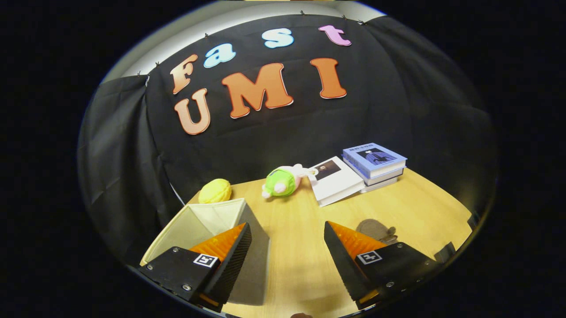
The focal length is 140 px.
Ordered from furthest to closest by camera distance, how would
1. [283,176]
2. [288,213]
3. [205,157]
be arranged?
1. [205,157]
2. [283,176]
3. [288,213]

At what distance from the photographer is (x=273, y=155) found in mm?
819

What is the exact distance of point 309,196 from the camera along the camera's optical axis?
50.7 cm

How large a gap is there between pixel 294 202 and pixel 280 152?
0.403m

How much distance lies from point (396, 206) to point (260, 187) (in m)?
0.585

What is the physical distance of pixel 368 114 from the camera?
0.707 meters

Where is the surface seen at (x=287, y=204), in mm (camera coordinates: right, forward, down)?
(1, 493, 161)

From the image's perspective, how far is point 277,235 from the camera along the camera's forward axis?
0.354 m

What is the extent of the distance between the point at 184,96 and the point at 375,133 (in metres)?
1.264

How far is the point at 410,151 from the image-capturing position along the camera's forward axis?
701 millimetres

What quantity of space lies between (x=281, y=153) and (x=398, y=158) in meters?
0.596

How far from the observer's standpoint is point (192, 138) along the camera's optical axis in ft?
2.595

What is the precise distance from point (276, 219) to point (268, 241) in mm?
106

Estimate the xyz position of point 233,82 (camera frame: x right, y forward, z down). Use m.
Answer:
(-0.306, 0.659, -0.536)

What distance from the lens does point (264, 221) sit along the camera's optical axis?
42.5 centimetres

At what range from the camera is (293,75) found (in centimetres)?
64.3

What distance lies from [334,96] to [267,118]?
0.393m

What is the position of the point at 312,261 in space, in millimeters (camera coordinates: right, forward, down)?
(56, 242, 239)

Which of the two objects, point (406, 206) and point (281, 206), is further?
point (281, 206)

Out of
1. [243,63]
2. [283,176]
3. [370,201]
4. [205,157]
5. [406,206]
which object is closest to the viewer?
[406,206]

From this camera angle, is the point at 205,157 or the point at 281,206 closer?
the point at 281,206

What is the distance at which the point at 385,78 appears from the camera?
0.580 metres
